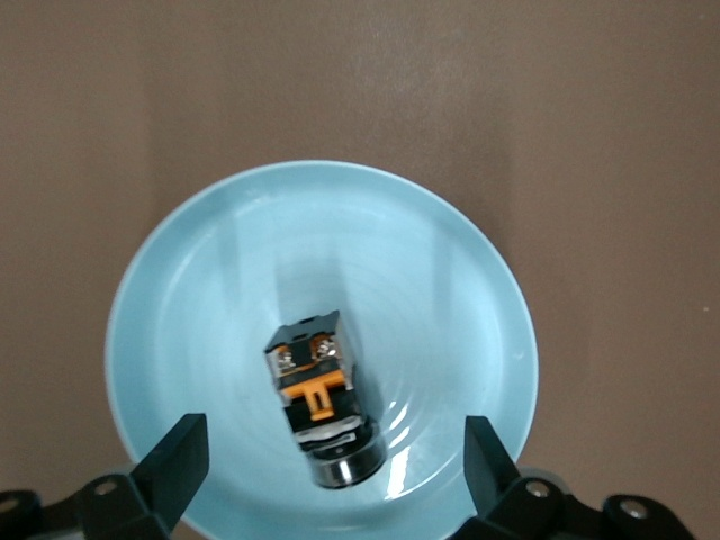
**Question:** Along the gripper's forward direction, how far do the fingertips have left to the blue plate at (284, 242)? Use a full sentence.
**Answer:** Measured along the approach axis, the fingertips are short of the blue plate by 3.5 cm.

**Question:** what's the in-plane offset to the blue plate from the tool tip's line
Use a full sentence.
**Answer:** You point straight at the blue plate after moving 2.5 cm left and 7.4 cm up.

